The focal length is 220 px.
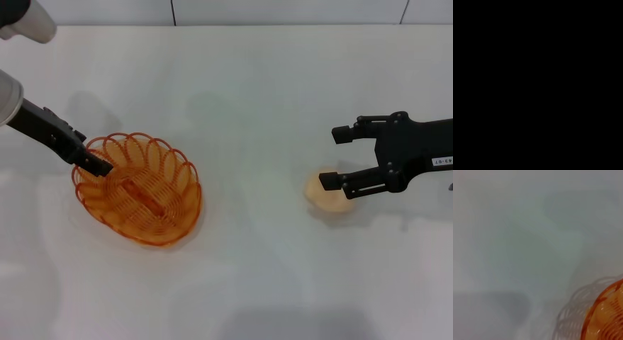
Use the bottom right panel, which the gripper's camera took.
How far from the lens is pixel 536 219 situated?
0.909 feet

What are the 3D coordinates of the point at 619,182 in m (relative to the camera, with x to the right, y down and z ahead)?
(0.118, -0.105, 0.319)

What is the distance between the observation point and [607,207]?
298 millimetres

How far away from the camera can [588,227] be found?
0.28 metres

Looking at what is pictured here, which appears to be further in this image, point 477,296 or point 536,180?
point 536,180

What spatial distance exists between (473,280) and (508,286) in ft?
0.13

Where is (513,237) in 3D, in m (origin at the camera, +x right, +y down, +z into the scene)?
(-0.030, -0.022, 0.263)

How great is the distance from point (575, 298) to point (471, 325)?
0.374 ft

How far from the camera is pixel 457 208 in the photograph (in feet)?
0.88

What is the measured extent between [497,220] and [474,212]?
30 mm

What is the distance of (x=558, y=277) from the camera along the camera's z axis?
0.25m

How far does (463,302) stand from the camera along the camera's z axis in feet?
0.74

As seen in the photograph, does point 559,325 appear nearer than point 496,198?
Yes

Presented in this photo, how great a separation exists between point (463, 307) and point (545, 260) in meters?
0.10

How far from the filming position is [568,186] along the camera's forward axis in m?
0.30

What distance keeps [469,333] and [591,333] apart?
0.399 ft

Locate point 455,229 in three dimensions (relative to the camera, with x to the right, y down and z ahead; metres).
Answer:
(-0.099, -0.031, 0.257)

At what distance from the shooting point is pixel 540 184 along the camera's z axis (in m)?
0.30

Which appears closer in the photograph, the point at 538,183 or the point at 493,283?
the point at 493,283

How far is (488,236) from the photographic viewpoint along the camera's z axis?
10.18 inches
